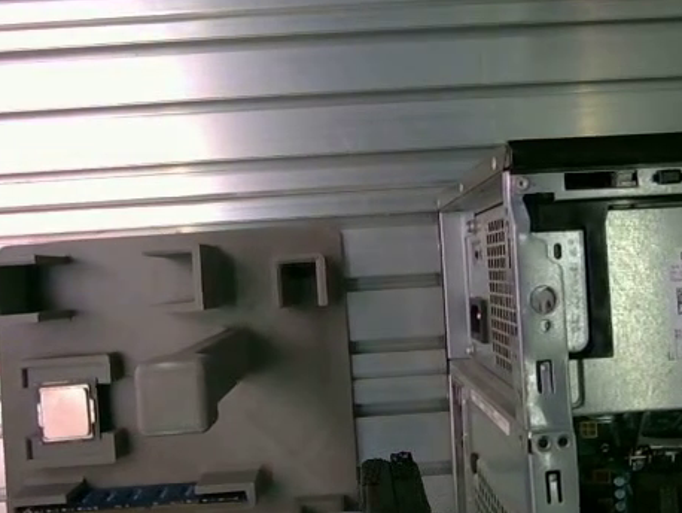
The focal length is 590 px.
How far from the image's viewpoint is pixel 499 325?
29.3cm

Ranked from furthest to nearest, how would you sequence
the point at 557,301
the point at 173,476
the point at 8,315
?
the point at 173,476 > the point at 8,315 > the point at 557,301

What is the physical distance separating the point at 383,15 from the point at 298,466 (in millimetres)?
294

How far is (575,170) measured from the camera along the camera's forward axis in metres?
0.21

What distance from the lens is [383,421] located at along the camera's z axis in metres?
0.38

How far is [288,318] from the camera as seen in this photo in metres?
0.37

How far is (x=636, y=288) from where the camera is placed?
0.713 ft

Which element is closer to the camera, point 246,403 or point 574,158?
point 574,158

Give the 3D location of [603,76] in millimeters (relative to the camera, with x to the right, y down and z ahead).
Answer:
(173, -118, 380)

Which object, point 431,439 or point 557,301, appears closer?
point 557,301

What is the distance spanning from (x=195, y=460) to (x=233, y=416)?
3.5cm

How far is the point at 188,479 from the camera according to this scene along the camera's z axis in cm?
37.0

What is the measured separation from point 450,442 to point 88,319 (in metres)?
0.24

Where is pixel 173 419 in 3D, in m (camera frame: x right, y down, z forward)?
(-0.065, 0.064, 0.231)

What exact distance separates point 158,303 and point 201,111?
0.13m

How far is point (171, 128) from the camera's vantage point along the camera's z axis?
38.3 centimetres

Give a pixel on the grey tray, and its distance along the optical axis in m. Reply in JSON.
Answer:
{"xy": [282, 394], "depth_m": 0.372}

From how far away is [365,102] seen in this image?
0.38 m
